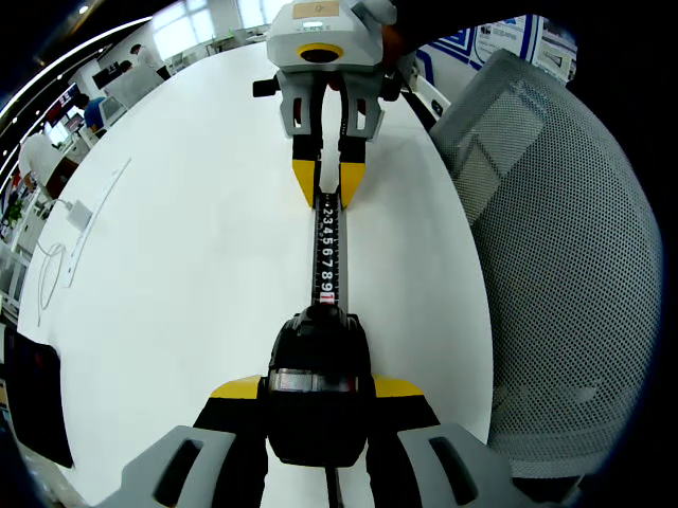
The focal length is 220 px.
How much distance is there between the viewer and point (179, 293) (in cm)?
18.1

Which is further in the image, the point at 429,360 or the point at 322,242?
the point at 322,242

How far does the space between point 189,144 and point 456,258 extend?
423 millimetres

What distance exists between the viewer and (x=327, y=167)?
9.40 inches

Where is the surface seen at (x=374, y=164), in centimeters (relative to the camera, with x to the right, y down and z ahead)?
(5.4, -12.0, 24.1)

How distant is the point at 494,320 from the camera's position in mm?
182

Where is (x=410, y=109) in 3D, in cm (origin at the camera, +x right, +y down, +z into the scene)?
(14.7, -28.4, 31.2)

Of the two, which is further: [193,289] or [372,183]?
[372,183]

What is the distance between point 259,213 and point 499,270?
257 mm

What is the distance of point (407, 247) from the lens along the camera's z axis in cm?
19.5

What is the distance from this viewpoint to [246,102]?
343 mm

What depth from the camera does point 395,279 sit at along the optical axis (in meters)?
0.182

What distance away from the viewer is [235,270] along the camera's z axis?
0.189 meters

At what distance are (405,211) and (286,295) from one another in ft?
0.458

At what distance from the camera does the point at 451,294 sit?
0.574 ft

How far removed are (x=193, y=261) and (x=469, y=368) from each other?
27.1 centimetres

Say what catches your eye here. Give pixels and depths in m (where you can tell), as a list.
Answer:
- black tape measure case [319,380]: 0.082 m
- grey mesh chair [572,265]

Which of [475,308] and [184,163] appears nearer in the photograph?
[475,308]
